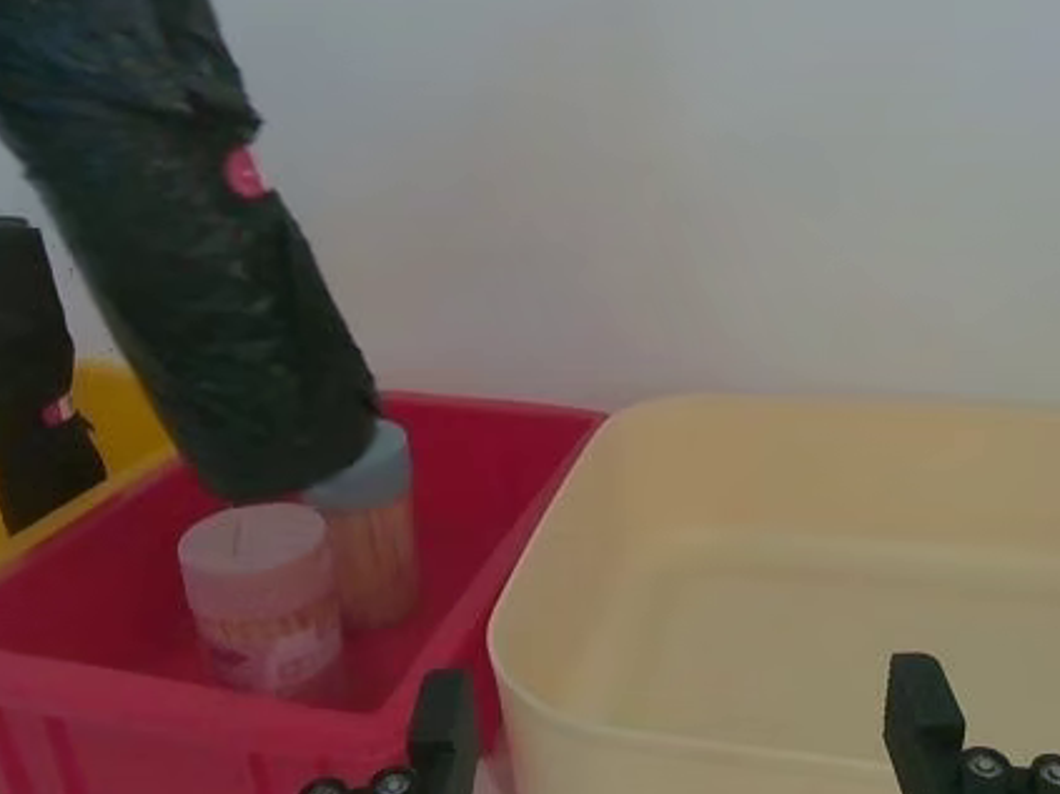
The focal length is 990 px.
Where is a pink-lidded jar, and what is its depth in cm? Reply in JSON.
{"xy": [259, 562], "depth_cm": 33.1}
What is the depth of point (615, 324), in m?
0.536
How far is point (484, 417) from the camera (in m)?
0.488
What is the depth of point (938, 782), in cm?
14.7
